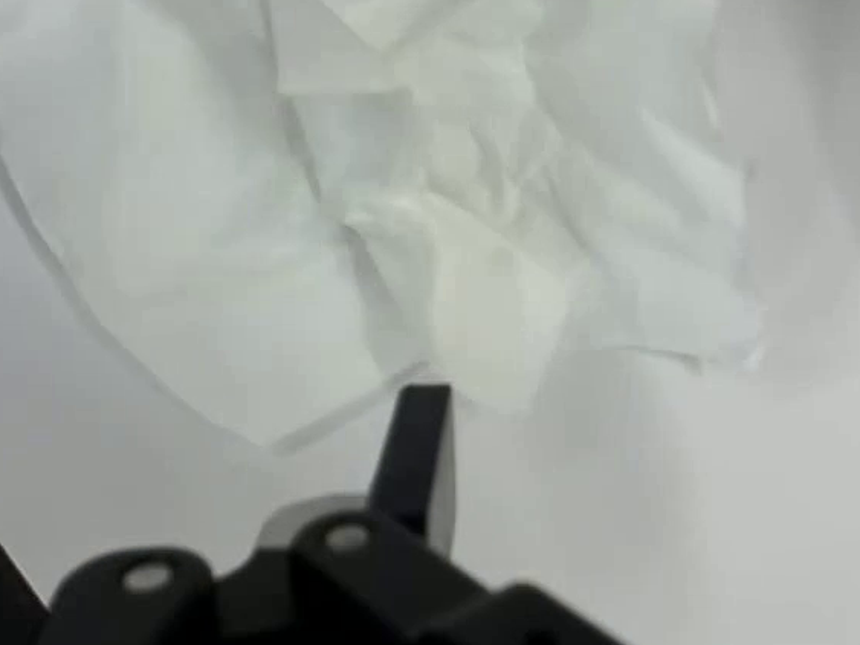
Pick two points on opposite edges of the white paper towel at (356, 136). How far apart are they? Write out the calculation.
Real size ≈ 14.4 cm
Endpoints: (14, 183), (707, 88)
Size in the image = √((707 − 14)² + (183 − 88)²) = 699 px
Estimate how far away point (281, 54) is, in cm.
21.1
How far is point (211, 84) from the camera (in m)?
0.226
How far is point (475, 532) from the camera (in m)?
0.285
